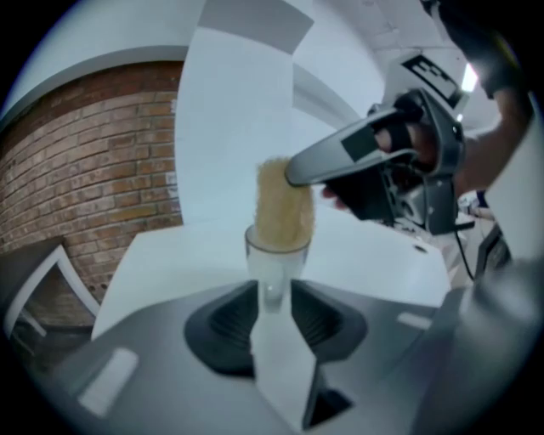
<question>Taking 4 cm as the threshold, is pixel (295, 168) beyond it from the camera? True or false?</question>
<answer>true</answer>
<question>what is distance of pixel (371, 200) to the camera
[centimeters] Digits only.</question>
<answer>11.4</answer>
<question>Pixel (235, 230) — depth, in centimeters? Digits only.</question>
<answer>35.5</answer>
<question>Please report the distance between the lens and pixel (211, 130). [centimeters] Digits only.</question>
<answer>31.3</answer>
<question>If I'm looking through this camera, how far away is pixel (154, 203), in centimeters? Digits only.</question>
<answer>41.5</answer>
